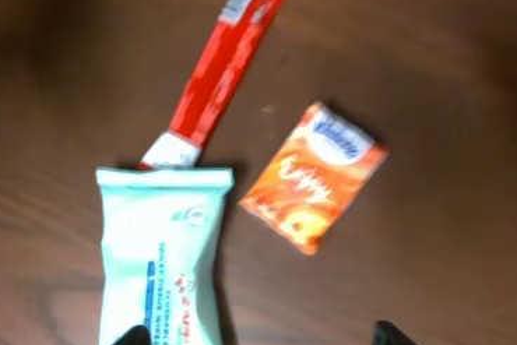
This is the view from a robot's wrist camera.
If you removed whichever of the packet seen at (329, 158) or the pale green soft pack is further left in the image, which would remain? the packet
For a person standing where the camera is and facing the same way, which hand, right or left, is nearer to the pale green soft pack? left
